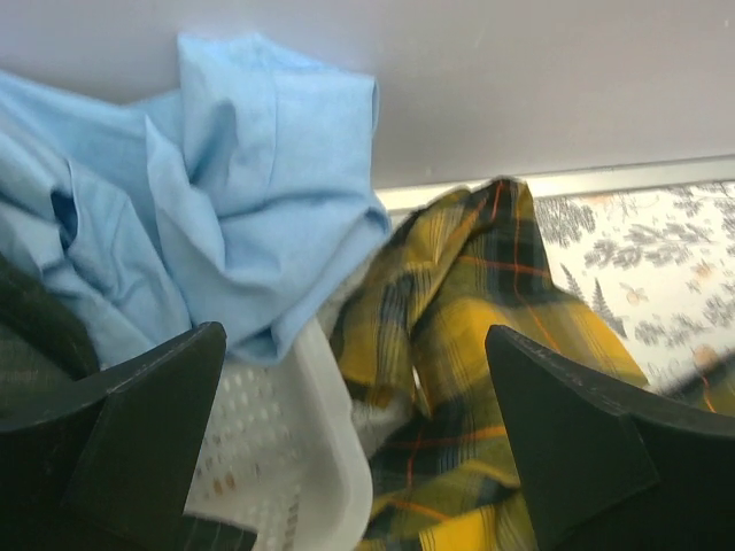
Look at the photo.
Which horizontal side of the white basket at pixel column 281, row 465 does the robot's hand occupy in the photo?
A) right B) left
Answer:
A
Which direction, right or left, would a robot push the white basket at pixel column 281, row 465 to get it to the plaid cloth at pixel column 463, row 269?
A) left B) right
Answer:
B
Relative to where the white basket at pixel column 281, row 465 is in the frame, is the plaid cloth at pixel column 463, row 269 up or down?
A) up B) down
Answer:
A
